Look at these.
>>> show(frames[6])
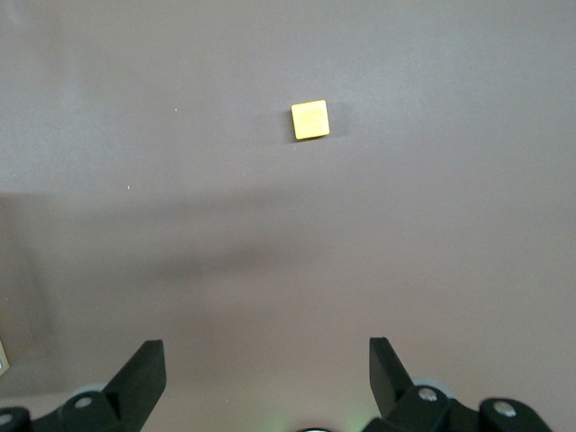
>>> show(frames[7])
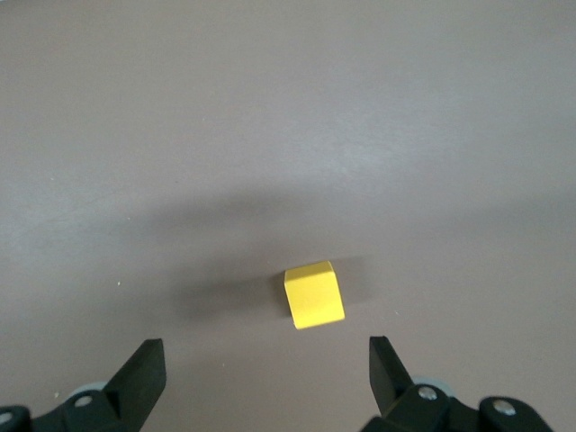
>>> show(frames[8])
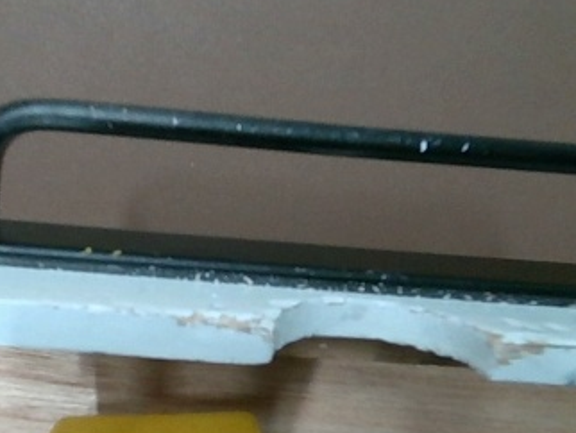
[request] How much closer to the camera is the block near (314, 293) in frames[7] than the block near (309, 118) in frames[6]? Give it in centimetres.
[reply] 17.1
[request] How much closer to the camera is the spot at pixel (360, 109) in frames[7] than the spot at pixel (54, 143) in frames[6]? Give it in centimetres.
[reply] 21.1
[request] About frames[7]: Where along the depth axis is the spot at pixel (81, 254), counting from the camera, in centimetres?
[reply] 38.6
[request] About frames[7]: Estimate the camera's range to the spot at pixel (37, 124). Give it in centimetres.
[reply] 37.1
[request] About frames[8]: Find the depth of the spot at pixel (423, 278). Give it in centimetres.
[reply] 15.7
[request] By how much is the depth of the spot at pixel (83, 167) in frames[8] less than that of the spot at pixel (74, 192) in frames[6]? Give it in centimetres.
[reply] 29.5
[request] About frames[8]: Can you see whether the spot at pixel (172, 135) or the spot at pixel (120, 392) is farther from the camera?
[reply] spot at pixel (120, 392)
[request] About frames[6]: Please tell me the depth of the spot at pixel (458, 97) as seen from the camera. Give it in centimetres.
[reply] 54.1
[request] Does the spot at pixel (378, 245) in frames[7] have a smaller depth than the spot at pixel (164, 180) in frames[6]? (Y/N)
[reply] Y
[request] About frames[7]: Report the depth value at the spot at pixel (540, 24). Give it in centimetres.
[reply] 35.3
